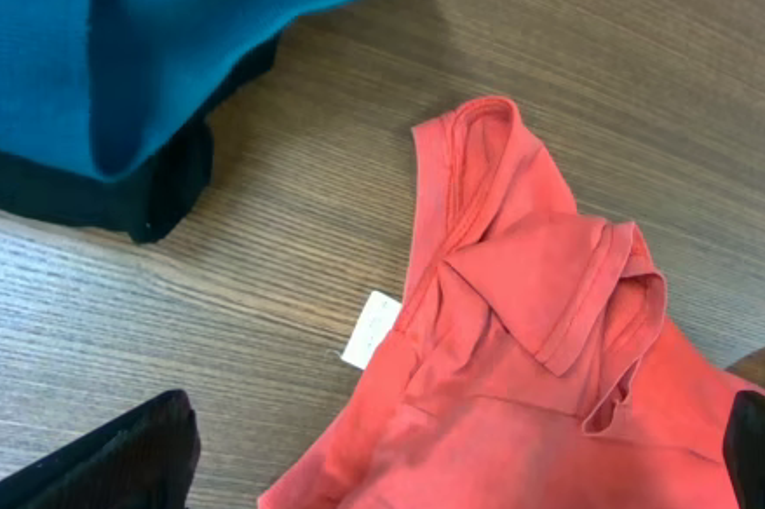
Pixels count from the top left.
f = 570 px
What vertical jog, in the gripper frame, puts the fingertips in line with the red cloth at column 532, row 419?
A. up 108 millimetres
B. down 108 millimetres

B. down 108 millimetres

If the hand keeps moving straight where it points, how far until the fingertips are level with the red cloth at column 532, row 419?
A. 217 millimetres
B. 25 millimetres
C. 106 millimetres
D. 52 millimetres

C. 106 millimetres

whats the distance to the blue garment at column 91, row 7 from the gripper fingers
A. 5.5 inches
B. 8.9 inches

A. 5.5 inches

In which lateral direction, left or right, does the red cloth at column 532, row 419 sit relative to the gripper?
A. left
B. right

B. right

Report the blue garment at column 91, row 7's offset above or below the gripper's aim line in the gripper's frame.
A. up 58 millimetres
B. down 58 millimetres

A. up 58 millimetres

